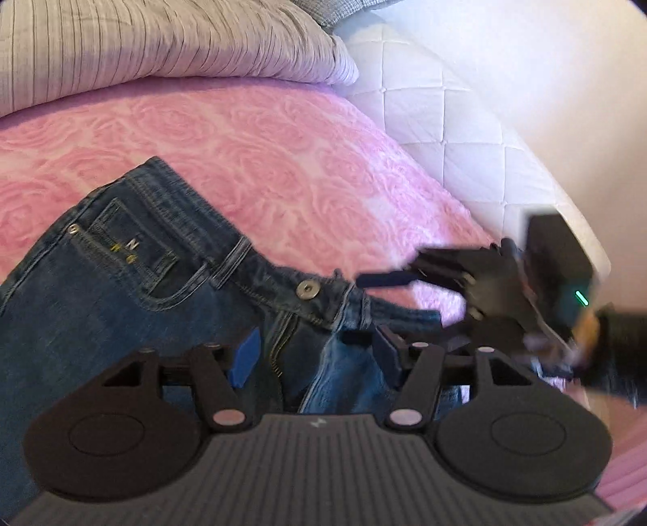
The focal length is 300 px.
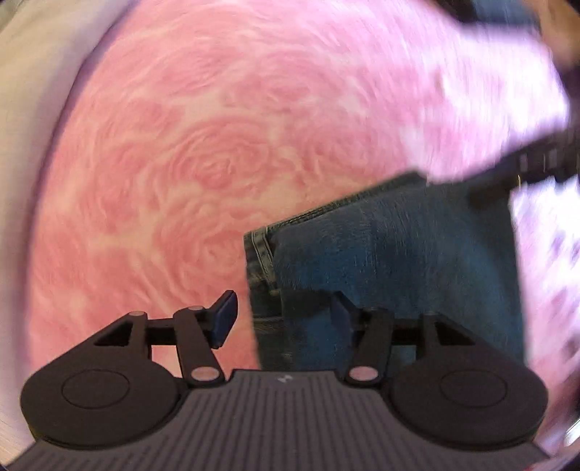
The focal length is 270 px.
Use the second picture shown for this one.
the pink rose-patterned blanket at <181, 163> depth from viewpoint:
26.1 centimeters.
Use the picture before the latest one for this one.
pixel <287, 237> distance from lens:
29.1 centimeters.
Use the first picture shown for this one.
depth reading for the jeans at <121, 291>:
16.7 centimeters.
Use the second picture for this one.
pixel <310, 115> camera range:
26.8 centimeters.
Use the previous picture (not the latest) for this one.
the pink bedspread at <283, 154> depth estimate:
37.2 centimeters.
